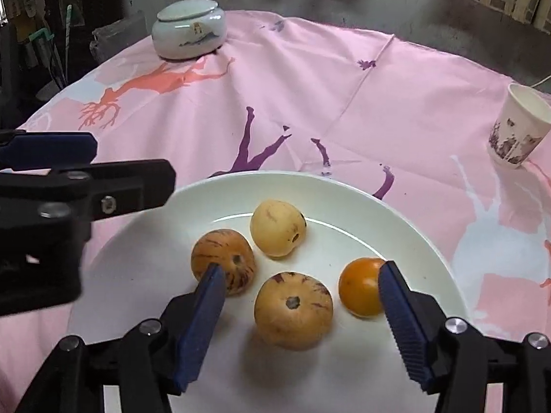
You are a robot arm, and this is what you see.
1. Looking at a see-through print of this image from behind, is the patterned paper cup to the left or right of the lidded white ceramic jar?
Left.
2. Which half of the photo, left or right, would you crop off to get rid of the lidded white ceramic jar?
Left.
3. To put the patterned paper cup dead centre, is aiming the camera a bit more to the right the correct fix?
Yes.
4. If a horizontal line sweeps down the photo from its top edge, which would it touch first, the patterned paper cup or the small glossy orange fruit at (360, 287)?
The patterned paper cup.
5. Should a rope on the wide white ceramic plate at (405, 224) be pulled leftwards to centre it in the frame?
Yes.
